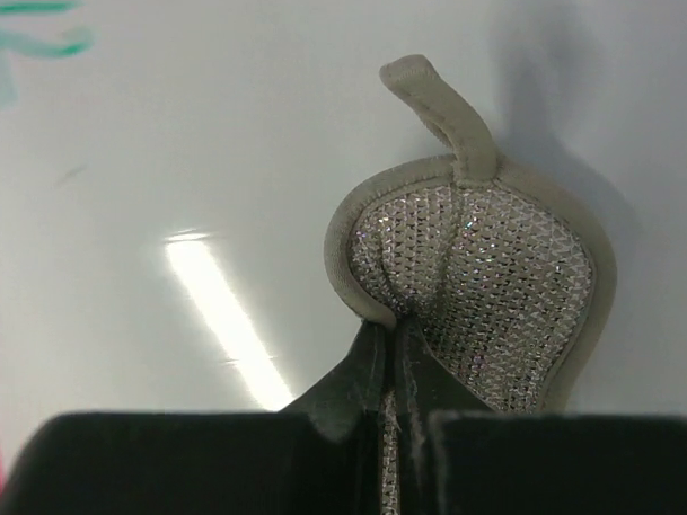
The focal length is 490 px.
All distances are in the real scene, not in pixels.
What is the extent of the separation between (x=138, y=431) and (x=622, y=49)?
148mm

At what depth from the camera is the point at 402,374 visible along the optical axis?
9.6cm

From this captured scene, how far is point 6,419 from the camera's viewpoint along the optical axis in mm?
200

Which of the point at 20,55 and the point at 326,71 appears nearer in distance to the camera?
the point at 326,71

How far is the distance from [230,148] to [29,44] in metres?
0.082

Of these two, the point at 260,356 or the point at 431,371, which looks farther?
the point at 260,356

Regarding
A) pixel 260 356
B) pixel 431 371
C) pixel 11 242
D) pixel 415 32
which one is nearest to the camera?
pixel 431 371

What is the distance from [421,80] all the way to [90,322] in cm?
14.5

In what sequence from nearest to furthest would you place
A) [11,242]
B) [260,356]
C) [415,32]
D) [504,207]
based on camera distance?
[504,207], [415,32], [260,356], [11,242]

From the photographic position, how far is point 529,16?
0.439 feet

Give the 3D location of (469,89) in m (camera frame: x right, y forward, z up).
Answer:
(0.037, 0.140, 0.049)

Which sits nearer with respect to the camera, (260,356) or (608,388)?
(608,388)

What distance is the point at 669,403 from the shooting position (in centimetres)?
13.1

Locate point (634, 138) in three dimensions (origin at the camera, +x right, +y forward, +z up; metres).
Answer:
(0.082, 0.129, 0.034)

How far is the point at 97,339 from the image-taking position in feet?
0.598

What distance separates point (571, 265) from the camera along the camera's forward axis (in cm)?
12.0

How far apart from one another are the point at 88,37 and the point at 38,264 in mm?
81

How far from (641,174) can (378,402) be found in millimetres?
102

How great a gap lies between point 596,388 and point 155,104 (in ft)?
0.543

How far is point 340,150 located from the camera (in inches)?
5.97

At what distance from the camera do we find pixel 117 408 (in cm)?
18.5

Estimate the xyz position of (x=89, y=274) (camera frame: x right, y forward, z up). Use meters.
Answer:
(-0.088, 0.180, -0.006)

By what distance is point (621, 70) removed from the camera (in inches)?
5.05
